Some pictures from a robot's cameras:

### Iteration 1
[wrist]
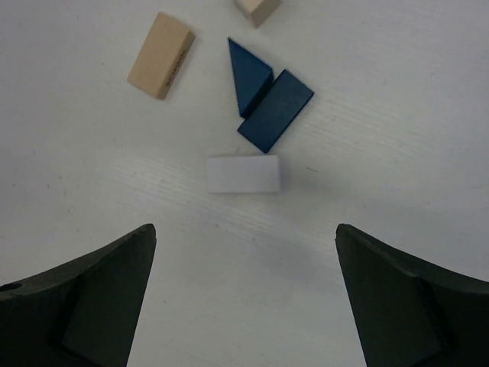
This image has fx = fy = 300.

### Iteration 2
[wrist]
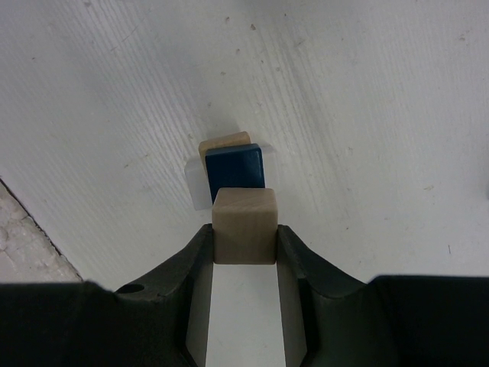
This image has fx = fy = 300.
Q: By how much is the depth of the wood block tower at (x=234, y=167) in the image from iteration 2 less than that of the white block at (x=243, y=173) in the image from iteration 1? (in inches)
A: 4.0 inches
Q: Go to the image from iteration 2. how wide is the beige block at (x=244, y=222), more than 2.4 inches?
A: no
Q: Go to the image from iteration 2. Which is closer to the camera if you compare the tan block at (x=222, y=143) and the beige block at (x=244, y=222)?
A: the beige block
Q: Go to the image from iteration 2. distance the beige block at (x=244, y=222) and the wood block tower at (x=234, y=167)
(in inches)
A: 1.4 inches
